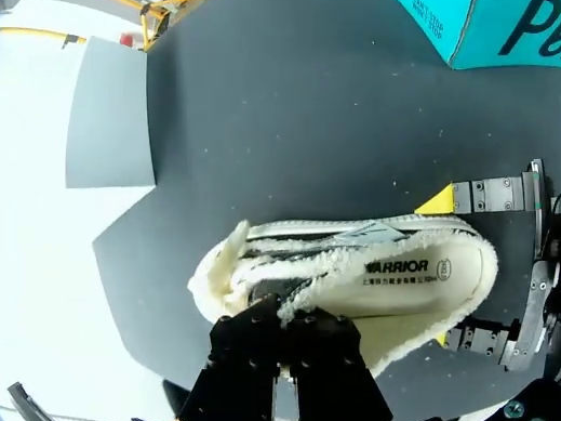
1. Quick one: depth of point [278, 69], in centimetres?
20.2 centimetres
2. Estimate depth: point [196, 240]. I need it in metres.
0.255 metres
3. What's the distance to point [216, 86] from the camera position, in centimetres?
23.2 centimetres
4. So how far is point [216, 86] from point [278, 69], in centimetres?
7.8 centimetres
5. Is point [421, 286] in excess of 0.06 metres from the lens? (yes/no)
yes
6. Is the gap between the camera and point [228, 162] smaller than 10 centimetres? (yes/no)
no
